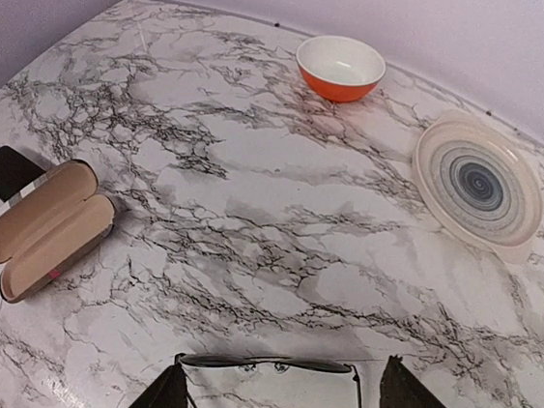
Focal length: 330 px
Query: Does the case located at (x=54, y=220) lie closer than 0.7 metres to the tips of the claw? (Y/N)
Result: Y
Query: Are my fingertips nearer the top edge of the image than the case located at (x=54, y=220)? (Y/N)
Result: N
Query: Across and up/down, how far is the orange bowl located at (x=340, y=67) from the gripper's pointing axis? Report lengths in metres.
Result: 0.086 metres right; 0.083 metres up
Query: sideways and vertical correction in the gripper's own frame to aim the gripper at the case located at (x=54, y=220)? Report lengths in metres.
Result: 0.242 metres left; 0.051 metres down
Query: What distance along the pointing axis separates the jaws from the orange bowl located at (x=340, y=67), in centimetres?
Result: ~41.8 centimetres
